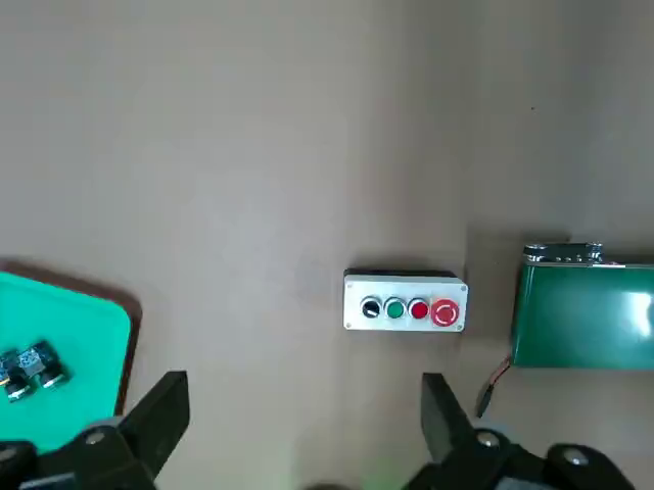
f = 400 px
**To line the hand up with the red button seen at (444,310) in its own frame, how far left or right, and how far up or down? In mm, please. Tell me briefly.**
Shift 158 millimeters to the right and 79 millimeters down.

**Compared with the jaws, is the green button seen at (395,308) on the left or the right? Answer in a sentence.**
In the photo, the green button seen at (395,308) is found to the right of the gripper.

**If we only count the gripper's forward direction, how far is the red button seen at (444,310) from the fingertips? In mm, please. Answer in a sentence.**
To be level with the red button seen at (444,310), the gripper must still advance 376 millimeters.

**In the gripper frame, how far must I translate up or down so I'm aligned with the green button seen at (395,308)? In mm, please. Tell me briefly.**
It's 78 millimeters down in the gripper's frame.

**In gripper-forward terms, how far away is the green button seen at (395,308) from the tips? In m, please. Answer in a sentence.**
The forward offset of the green button seen at (395,308) from the gripper's fingertips along the gripper's axis is 0.382 meters.

